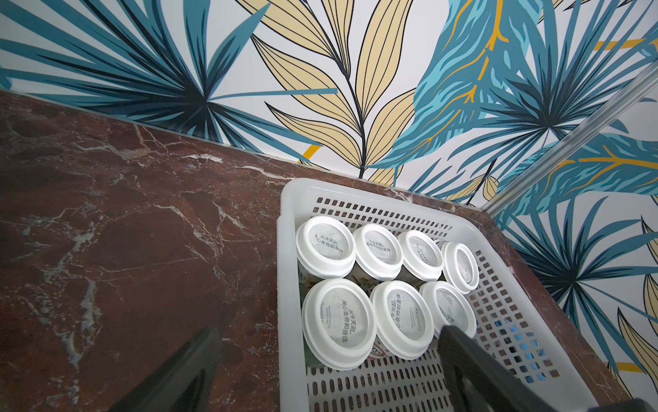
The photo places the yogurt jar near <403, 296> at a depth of 25.7 cm.
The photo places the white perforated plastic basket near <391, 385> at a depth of 26.6 cm.
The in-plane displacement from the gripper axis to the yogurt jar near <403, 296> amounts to 8.3 cm to the right and 11.3 cm down.
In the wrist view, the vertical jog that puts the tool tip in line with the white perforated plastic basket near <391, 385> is 20.6 cm down.
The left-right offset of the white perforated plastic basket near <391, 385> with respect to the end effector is 7.3 cm to the right.
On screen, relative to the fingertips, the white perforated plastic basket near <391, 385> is lower.
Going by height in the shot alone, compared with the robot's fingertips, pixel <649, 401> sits lower.
